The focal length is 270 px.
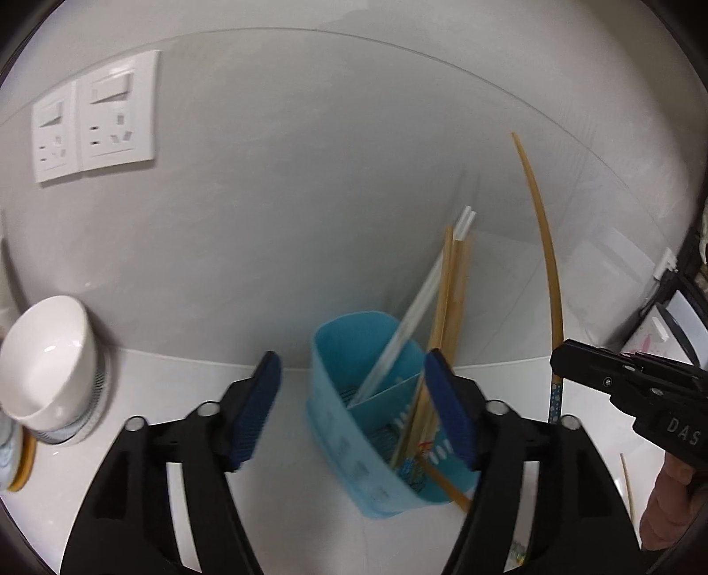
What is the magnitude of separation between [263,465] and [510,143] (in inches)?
14.17

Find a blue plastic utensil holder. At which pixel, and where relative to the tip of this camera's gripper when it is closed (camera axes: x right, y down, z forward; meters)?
(354, 354), offset (0.004, 0.022, 0.107)

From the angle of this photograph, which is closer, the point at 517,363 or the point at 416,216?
the point at 416,216

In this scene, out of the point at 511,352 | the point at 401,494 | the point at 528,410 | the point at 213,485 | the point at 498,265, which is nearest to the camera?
the point at 213,485

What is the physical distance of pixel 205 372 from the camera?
28.0 cm

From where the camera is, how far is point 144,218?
0.170 metres

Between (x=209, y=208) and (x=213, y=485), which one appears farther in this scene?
(x=209, y=208)

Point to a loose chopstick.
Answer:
[627, 487]

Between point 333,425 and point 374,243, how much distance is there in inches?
5.72

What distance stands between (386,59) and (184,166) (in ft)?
0.509

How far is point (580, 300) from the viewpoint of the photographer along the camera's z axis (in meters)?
0.306

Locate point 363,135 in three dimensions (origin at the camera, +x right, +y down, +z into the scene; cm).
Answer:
(0.9, -10.3, 15.9)

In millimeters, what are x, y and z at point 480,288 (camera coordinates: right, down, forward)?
(136, -3, 260)

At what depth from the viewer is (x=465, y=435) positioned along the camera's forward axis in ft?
0.222

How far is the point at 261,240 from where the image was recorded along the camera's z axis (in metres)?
0.201

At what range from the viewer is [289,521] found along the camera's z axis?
0.578ft

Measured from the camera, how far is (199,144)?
0.146 meters

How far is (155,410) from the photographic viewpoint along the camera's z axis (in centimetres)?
22.4

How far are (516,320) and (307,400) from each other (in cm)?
27.8
